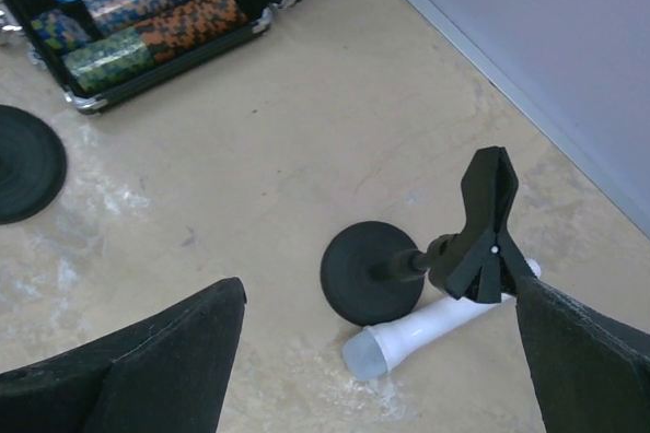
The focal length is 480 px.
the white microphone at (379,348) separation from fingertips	0.308 metres
